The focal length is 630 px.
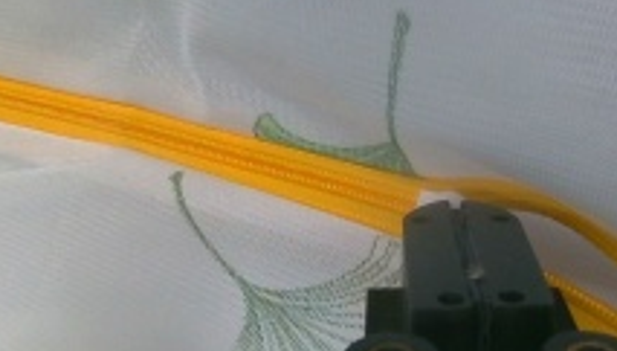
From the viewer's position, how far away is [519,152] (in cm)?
12.7

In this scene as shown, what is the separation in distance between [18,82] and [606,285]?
0.572 feet

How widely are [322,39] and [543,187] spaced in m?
0.067

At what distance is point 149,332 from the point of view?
15.1cm

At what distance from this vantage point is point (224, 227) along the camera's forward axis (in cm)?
15.2

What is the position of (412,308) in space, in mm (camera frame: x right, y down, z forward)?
(14, 17, 79)

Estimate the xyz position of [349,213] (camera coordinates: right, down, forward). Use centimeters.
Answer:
(0.9, 0.8, 13.9)

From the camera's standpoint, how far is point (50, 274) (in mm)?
173

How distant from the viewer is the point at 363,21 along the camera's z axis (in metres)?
0.155

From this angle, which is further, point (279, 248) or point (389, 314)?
point (279, 248)

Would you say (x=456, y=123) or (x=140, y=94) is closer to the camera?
(x=456, y=123)

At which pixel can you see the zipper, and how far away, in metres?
(224, 143), 0.161 metres

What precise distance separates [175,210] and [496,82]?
8.3cm

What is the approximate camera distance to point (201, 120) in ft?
0.549

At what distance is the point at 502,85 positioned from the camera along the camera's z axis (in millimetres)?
131

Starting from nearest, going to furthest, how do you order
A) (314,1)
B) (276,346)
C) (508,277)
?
(508,277), (276,346), (314,1)

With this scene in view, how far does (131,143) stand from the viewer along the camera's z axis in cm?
17.6

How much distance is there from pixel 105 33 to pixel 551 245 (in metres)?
0.139
